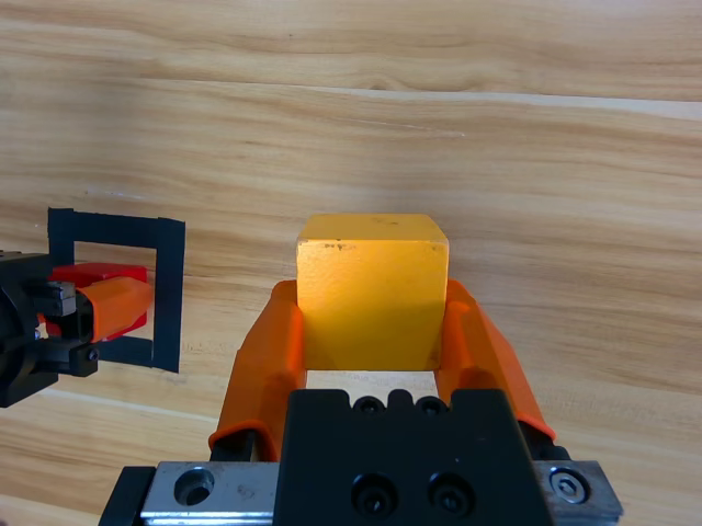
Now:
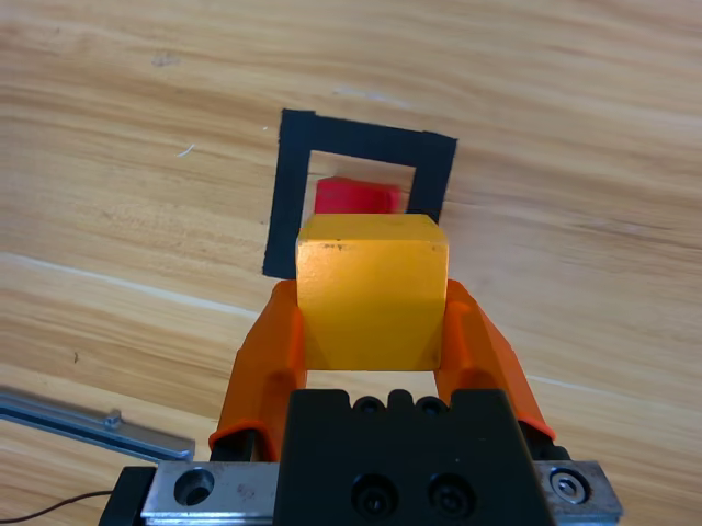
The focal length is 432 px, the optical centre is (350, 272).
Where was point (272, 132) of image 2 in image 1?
[42, 228]
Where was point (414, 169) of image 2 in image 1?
[155, 250]
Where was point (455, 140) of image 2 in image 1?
[184, 223]
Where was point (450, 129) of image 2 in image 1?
[178, 215]
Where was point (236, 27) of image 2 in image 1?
[6, 146]
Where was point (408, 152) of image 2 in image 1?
[150, 237]
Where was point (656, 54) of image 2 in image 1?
[324, 141]
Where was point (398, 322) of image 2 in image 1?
moved
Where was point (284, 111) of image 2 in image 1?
[49, 210]
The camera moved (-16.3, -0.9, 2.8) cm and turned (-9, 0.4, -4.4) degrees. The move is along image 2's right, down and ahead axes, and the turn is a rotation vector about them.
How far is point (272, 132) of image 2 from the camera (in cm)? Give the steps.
In image 1: (42, 228)
Lens distortion: small
Without the rotation = (42, 228) rotated by (9, -0.4, 4.4) degrees = (34, 132)
Parallax in x = 34 − 272 = -238 px
Pixels from centre = 34 − 350 = -316 px
Depth = (focal length × move right − pixels from centre × move ahead) ÷ parallax = (432 × (-16.3) − (-316) × 2.8) ÷ (-238) = (-7041.6 − (-884.8)) ÷ (-238) = -6156.8 ÷ (-238) = 25.9 cm
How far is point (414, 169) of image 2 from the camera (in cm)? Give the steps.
In image 1: (155, 250)
Lens distortion: small
Without the rotation = (155, 250) rotated by (9, -0.4, 4.4) degrees = (152, 165)
Parallax in x = 152 − 414 = -262 px
Pixels from centre = 152 − 350 = -198 px
Depth = (focal length × move right − pixels from centre × move ahead) ÷ parallax = (432 × (-16.3) − (-198) × 2.8) ÷ (-262) = (-7041.6 − (-554.4)) ÷ (-262) = -6487.2 ÷ (-262) = 24.8 cm
